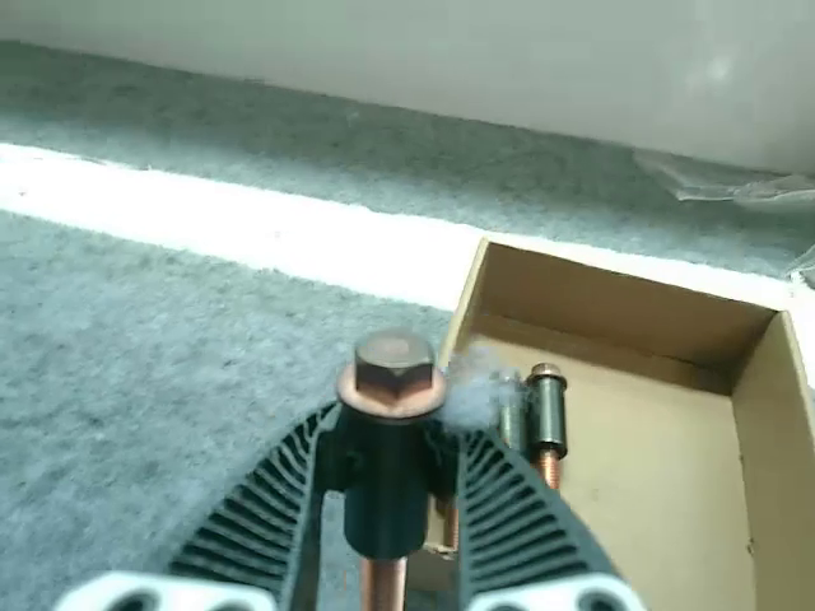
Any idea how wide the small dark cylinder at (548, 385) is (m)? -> Approx. 0.015 m
